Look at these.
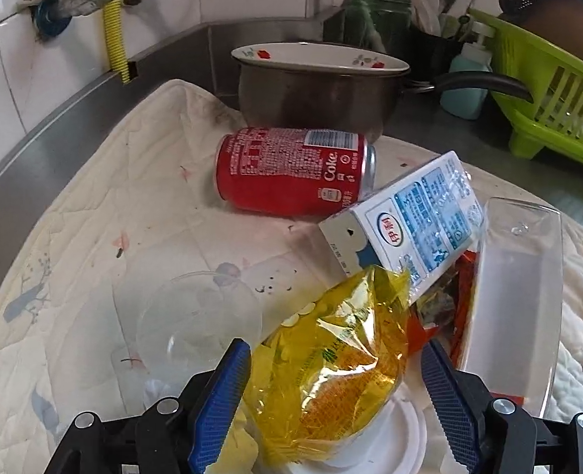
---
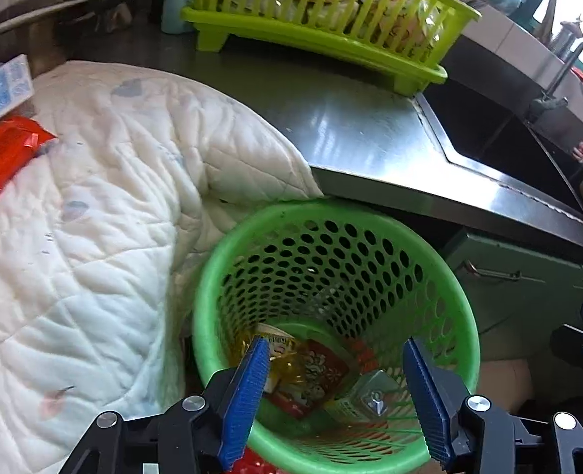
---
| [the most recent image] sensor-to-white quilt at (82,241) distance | 6.3 inches |
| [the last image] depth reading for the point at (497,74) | 22.8 inches |
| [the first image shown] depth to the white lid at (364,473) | 4.4 inches |
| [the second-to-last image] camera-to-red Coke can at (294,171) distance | 8.0 inches |
